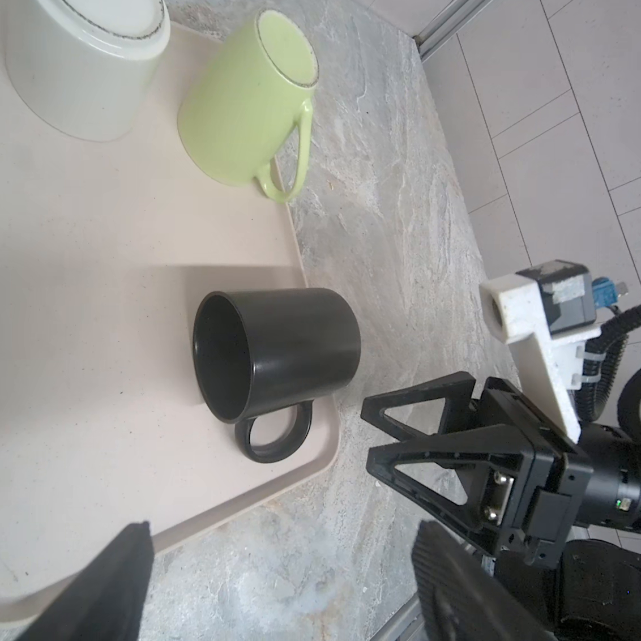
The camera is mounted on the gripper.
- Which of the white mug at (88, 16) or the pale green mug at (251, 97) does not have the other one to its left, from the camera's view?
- The white mug
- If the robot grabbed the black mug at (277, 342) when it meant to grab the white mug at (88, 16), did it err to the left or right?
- Right
